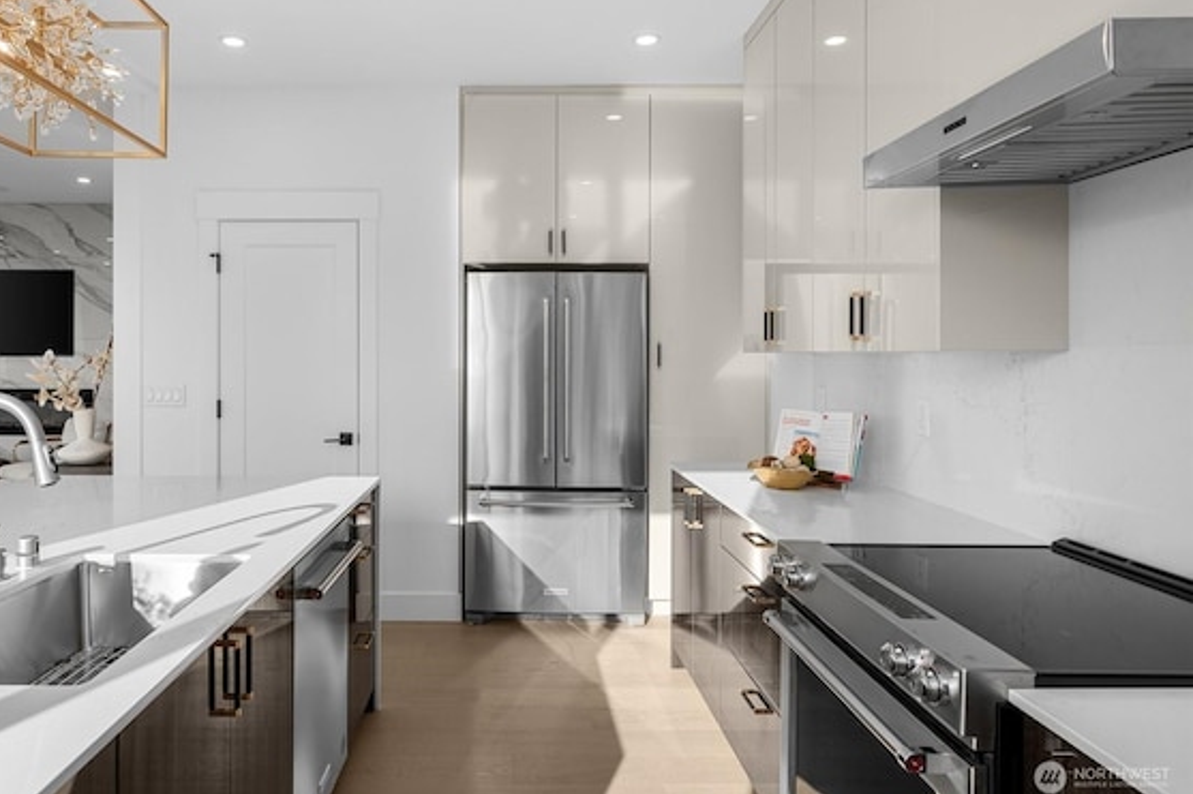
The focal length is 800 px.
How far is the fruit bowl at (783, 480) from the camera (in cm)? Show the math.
Edge pixels: (753, 476), (814, 478)
Real size ≈ 21.4 cm
Size in the image = √((814 − 753)² + (478 − 476)²) = 61 px
Distance = focal length × real size ÷ size in the image = 800 × 21.4 ÷ 61 = 280.7 cm
